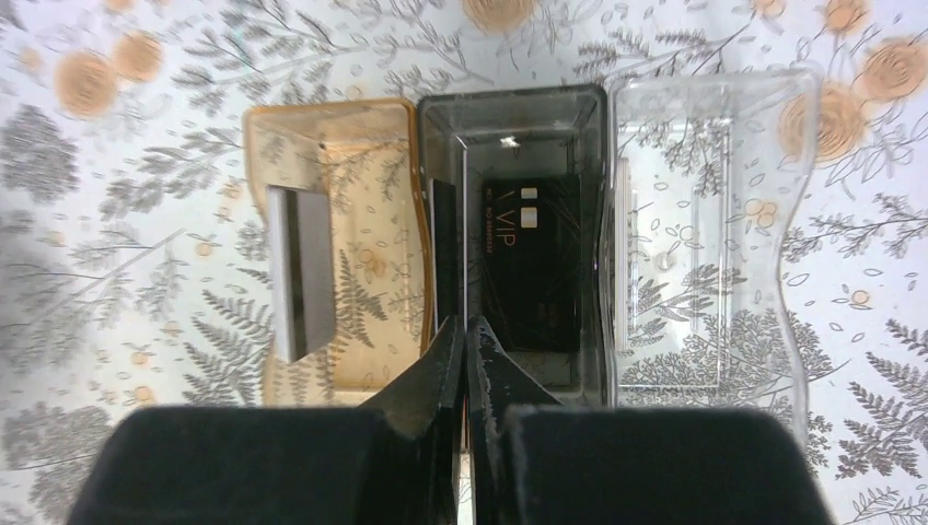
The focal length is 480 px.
width of the thin credit card located at (530, 246) in m? Return JSON.
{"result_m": 0.052}
distance from camera to the thin credit card located at (530, 246) in m? Return JSON.
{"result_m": 0.261}
The length of the thin credit card located at (530, 246) is what in m? Return JSON.
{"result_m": 0.097}
